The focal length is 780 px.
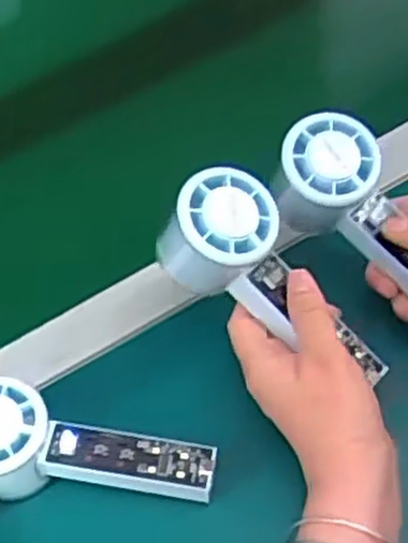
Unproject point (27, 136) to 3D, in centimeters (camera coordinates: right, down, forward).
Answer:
(-15.4, -11.7, 70.1)

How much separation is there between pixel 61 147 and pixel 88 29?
309mm

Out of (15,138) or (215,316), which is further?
(15,138)

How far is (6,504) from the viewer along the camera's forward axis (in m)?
0.46

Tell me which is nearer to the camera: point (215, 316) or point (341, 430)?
point (341, 430)

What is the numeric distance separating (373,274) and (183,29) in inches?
12.90

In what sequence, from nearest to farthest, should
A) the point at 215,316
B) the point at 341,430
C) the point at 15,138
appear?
the point at 341,430 < the point at 215,316 < the point at 15,138

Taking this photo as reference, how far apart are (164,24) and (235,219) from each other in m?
0.34

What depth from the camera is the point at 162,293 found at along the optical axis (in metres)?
0.53

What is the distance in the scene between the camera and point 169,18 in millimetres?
713

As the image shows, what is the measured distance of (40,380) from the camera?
514mm

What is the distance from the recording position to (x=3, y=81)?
0.91 meters

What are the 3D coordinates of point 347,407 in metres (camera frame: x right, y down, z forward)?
(0.075, 0.072, 0.407)

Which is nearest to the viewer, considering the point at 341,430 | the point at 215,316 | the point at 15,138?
the point at 341,430

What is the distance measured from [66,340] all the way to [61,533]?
5.12 inches

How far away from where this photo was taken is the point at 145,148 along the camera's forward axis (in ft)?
2.53

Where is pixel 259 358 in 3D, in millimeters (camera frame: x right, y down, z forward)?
(31, 49, 438)

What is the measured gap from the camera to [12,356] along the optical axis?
52.4 centimetres

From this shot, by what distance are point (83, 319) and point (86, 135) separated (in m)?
0.25

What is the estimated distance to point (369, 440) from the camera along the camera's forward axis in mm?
406

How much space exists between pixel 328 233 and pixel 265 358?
114 millimetres

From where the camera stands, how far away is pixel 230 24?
713 mm
